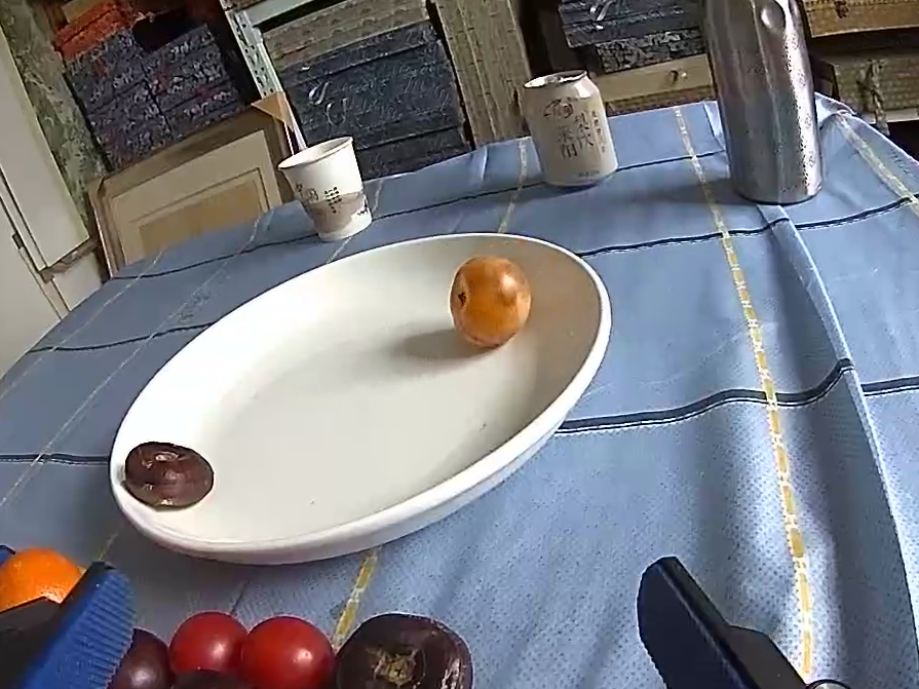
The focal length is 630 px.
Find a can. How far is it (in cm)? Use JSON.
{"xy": [564, 108], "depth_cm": 44.0}
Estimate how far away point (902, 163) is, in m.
0.309
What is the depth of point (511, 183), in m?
0.544
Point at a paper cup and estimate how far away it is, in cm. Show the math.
Location: (323, 173)
Edge pixels: (302, 204), (361, 178)
Apparent size = sqrt((361 - 302)^2 + (204 - 178)^2) = 64 px
True size: about 5.9 cm
Depth = focal length * true size / apparent size = 630 * 5.9 / 64 = 58.1 cm
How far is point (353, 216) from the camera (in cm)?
56.9
